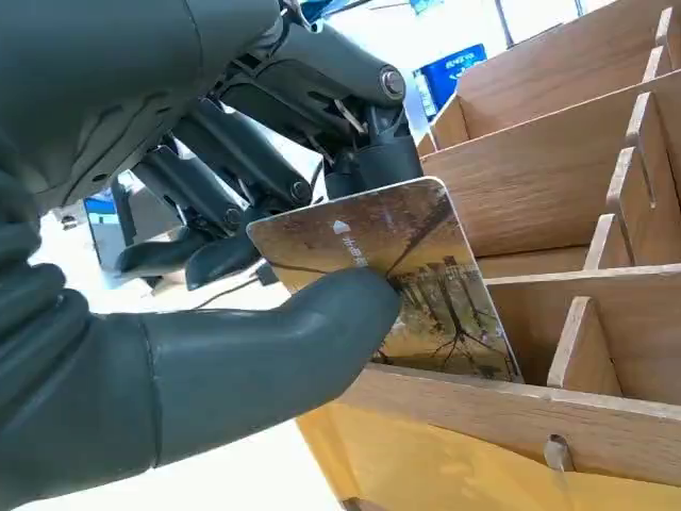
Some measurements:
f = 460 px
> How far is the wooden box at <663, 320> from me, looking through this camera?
0.092 m or so.
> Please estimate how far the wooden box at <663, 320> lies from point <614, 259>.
It comes to 0.019 m.
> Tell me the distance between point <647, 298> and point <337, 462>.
0.107 m or so.
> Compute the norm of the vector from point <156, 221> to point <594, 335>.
The distance is about 1.180 m.
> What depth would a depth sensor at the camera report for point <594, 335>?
It's roughly 0.100 m from the lens.
